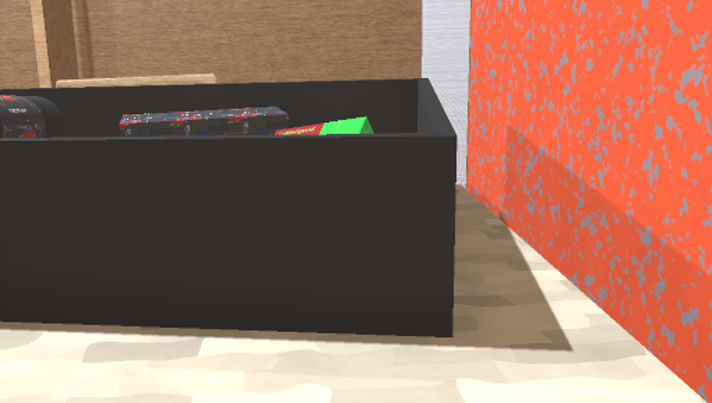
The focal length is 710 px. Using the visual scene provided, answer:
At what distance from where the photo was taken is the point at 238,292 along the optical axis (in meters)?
0.430

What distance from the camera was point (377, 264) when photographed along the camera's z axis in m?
0.421

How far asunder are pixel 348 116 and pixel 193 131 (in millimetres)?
184

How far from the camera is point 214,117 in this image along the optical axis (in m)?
0.690

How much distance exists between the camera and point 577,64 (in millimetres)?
606

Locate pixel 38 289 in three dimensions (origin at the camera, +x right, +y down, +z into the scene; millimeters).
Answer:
(-203, 57, 438)

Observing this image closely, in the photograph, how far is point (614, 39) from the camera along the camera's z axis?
1.771 feet

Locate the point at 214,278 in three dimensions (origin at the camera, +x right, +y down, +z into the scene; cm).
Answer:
(-8.6, 4.7, 42.9)

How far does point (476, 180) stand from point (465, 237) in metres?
0.311

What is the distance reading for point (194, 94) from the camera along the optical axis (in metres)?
0.794

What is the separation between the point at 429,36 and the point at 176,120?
3.985 feet

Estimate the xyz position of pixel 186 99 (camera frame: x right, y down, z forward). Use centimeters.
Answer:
(-19.3, -11.6, 79.6)

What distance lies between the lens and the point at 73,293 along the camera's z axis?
0.437 metres

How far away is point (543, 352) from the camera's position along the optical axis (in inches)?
16.23

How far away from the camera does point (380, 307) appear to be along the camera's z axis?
1.401ft
